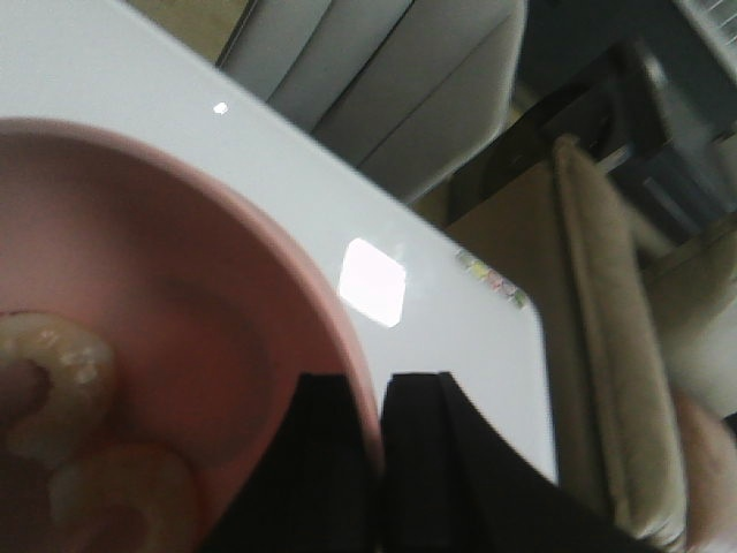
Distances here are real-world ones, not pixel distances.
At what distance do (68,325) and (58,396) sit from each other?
0.019 metres

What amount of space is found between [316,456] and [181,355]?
0.087 metres

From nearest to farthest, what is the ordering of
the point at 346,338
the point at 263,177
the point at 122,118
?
the point at 346,338 → the point at 122,118 → the point at 263,177

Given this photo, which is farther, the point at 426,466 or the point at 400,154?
the point at 400,154

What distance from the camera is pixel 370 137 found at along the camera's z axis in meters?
1.123

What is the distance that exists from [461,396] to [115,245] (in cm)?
9.8

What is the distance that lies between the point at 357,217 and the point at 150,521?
521mm

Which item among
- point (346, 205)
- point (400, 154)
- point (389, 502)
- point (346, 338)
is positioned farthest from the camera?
point (400, 154)

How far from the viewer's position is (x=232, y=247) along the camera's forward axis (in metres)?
0.142

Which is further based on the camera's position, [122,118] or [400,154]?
[400,154]

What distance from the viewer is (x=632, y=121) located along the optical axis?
5.570 feet

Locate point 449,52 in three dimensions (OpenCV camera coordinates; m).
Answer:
(0.150, -0.375, 1.016)

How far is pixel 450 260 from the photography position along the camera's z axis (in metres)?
0.739

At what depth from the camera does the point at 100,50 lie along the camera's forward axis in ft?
1.725

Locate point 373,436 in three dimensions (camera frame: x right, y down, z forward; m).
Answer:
(0.001, 0.028, 0.091)

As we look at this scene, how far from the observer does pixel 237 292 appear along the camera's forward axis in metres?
0.150

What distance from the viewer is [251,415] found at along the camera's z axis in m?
0.153

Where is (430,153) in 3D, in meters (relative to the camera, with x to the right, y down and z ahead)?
(0.123, -0.207, 1.074)

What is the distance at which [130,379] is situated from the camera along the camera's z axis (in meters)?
0.164

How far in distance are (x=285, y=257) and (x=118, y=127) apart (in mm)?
452

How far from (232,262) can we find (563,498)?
98mm

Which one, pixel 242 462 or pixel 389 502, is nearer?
pixel 389 502

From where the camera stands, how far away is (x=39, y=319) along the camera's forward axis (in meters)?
0.155
